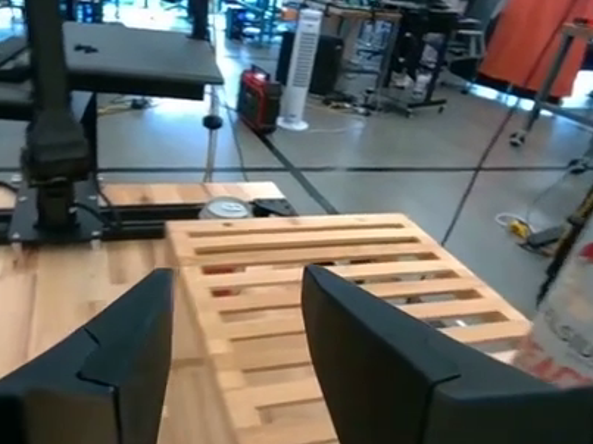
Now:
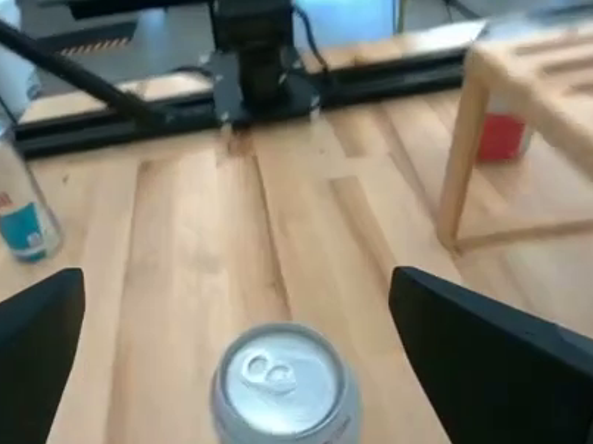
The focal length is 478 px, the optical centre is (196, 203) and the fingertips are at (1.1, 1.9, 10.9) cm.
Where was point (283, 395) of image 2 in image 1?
out of view
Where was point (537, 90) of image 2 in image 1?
[183, 266]
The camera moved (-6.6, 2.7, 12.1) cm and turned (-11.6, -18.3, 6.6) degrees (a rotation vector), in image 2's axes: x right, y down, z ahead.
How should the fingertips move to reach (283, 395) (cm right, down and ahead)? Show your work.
In image 1: out of view, so can't triangulate
Estimated depth ~ 19.4 cm
Right of the camera = (x - centre x) * depth / focal length = (283 - 196) * 19.4 / 478 = 3.5 cm
Down from the camera = (y - centre y) * depth / focal length = (395 - 203) * 19.4 / 478 = 7.8 cm
Offset = (right, down, depth) - fingertips = (3.5, 7.8, 19.4) - (1.1, 1.9, 10.9) = (2.4, 5.9, 8.5) cm
Between the fingers? no
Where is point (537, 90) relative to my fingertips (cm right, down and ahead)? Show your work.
In image 1: (183, 266)
Lens distortion: small
Without the rotation = (183, 266) rotated by (11.6, 18.3, -6.6) degrees = (342, 161)
Disparity in x = 342 - 537 = -195 px
Pixels from centre = 342 - 196 = 146 px
Depth = (focal length * move right - pixels from centre * move ahead) / disparity = (478 * (-6.6) - 146 * 12.1) / (-195) = (-3154.8 - 1766.6) / (-195) = -4921.4 / (-195) = 25.2 cm
Right of the camera ~ 18.3 cm
Down from the camera ~ -6.1 cm
Offset = (right, down, depth) - fingertips = (18.3, -6.1, 25.2) - (1.1, 1.9, 10.9) = (17.2, -8.0, 14.3) cm
Between the fingers? no
